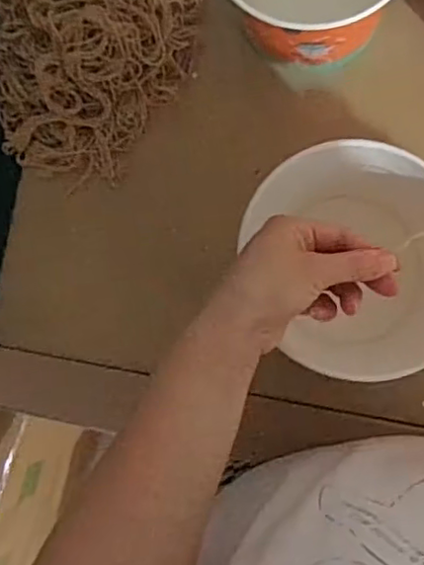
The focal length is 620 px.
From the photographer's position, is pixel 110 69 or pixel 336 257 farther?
pixel 110 69

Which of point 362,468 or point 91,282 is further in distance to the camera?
point 91,282

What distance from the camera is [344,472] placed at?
39.4 cm

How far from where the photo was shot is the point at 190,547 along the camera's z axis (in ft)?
1.140

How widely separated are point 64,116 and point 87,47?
67mm

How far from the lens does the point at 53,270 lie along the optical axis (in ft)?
2.004

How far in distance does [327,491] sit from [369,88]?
0.362 metres

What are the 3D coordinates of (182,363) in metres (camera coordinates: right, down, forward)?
(-0.016, 0.044, 0.345)

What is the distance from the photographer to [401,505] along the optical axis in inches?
13.80

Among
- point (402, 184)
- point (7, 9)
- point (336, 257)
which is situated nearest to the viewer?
point (336, 257)

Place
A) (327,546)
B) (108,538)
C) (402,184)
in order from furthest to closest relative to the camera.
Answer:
1. (402,184)
2. (108,538)
3. (327,546)

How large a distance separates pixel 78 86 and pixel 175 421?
1.080 ft

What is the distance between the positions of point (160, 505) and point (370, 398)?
249 mm

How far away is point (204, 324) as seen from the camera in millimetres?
346

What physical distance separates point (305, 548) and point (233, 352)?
4.18 inches

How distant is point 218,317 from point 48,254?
309 millimetres

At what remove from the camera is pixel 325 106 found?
21.91 inches

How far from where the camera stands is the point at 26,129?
57.3 centimetres

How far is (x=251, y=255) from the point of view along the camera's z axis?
36.2 centimetres

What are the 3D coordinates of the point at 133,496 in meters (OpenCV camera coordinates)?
(-0.040, 0.112, 0.339)

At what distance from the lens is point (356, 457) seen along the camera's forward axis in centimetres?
42.3

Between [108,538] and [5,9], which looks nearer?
[108,538]

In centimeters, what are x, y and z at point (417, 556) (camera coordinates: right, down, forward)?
(9.8, 13.1, 29.7)
